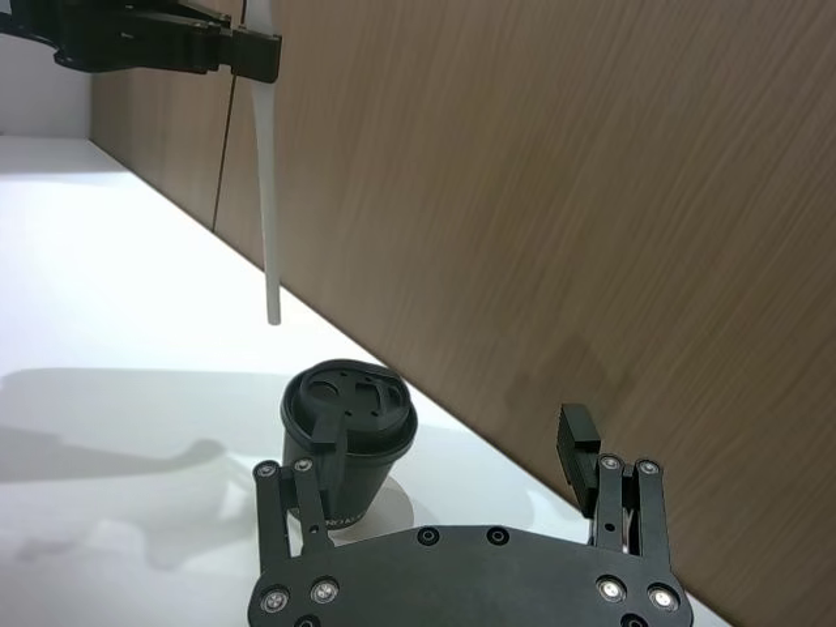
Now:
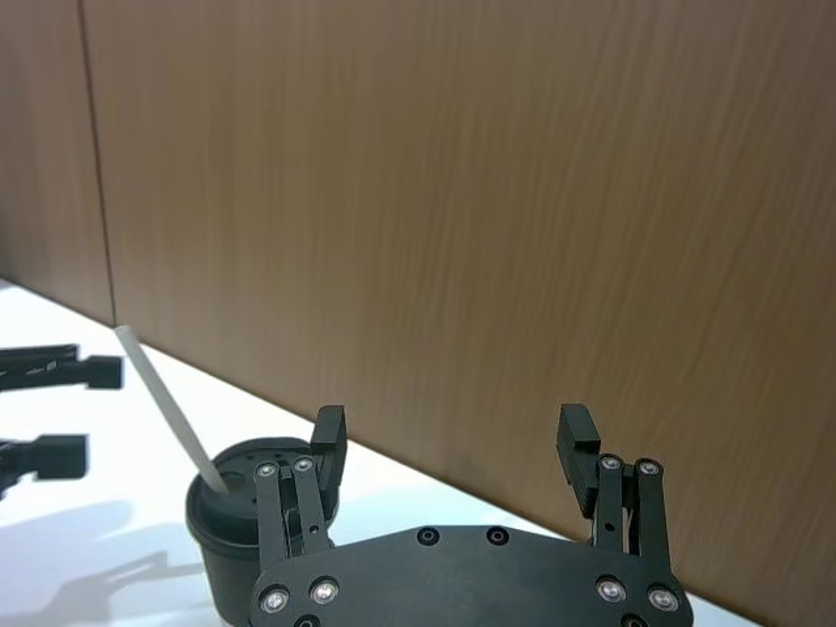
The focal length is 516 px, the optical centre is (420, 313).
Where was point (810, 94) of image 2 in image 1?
out of view
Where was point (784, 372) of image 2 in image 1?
out of view
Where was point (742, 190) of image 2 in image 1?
out of view
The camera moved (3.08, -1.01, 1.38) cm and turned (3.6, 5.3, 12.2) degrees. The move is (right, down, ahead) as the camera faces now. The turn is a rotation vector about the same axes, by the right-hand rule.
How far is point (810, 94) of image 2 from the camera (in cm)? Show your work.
Same point in image 1: out of view, so can't triangulate
Estimated depth ≈ 23.8 cm
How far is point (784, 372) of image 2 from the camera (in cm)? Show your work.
Same point in image 1: out of view, so can't triangulate
Estimated depth ≈ 28.2 cm
